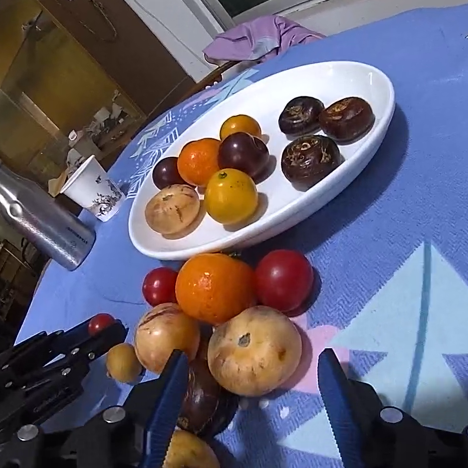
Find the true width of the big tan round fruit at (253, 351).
0.043 meters
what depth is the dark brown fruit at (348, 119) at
0.187 meters
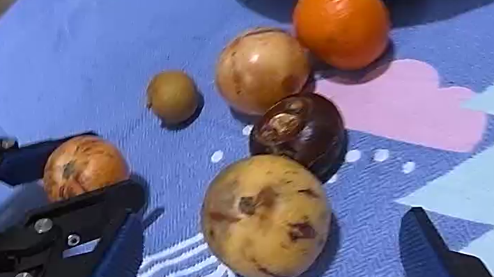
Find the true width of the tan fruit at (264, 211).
0.044 meters
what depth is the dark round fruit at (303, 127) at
0.170 meters
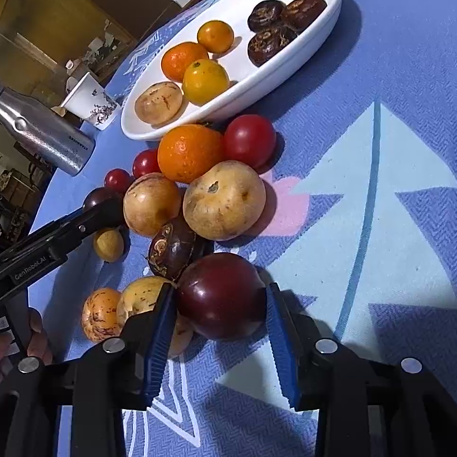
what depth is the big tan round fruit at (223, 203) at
0.141 meters
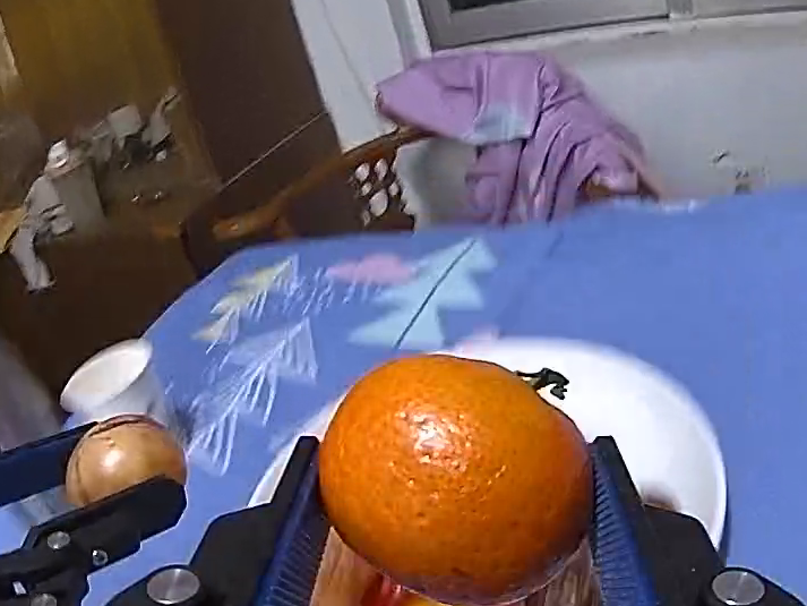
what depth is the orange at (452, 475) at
0.098 meters
